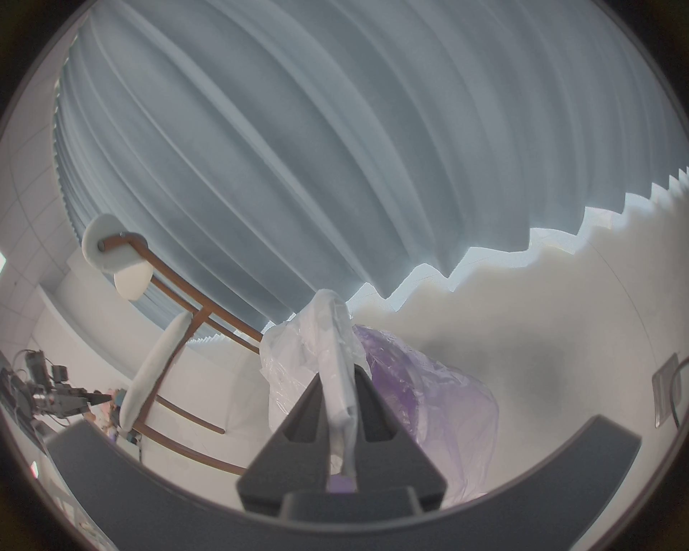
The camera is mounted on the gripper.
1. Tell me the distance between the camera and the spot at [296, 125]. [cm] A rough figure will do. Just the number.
32
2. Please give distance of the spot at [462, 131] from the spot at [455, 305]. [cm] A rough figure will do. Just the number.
41
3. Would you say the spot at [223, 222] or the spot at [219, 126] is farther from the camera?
spot at [223, 222]
